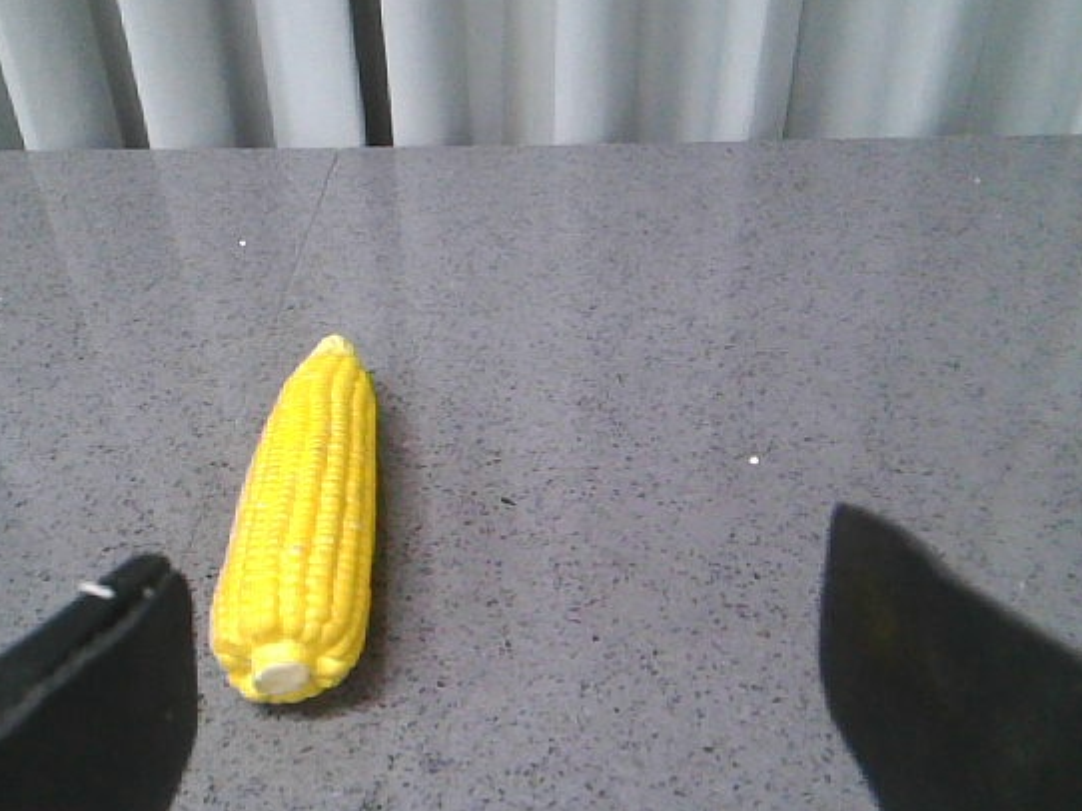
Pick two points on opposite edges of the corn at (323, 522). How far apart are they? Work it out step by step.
Actual size ≈ 4.7 cm
Edges: (238, 508), (374, 531)
Size in the image = √((374 - 238)² + (531 - 508)²) = 138 px
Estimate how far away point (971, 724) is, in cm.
8.6
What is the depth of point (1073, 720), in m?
0.075
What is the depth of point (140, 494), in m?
0.407
